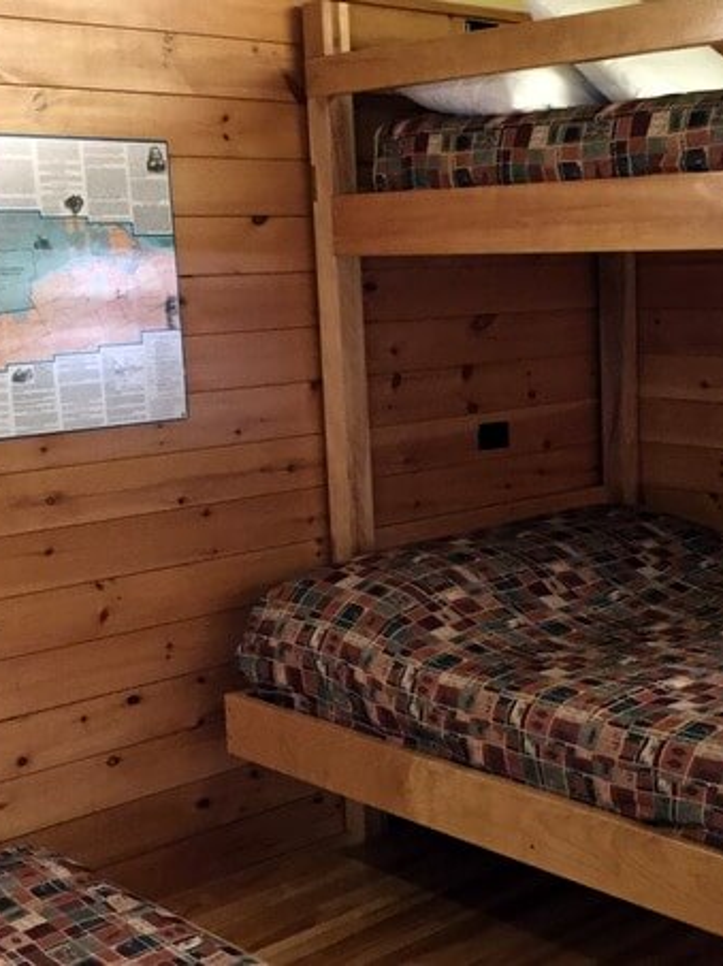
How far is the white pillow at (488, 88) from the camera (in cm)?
273.0
